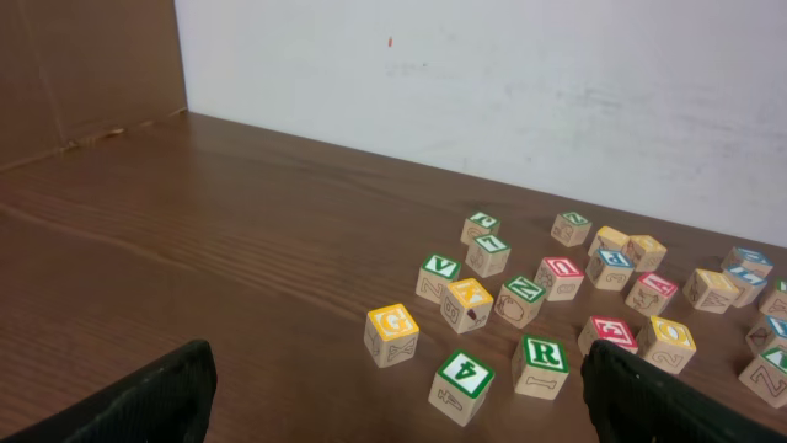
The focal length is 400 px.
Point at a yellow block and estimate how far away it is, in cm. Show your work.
Pixel: (391, 335)
Edge pixels: (382, 308), (400, 362)
Size in pixels = sqrt((400 - 382)^2 + (362 - 308)^2) = 57 px
True size: about 4.2 cm
Distance from the camera = focal length * true size / size in pixels = 400 * 4.2 / 57 = 29.5 cm
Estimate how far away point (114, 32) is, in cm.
54.4
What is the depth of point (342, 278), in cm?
37.2
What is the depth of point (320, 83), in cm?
61.7
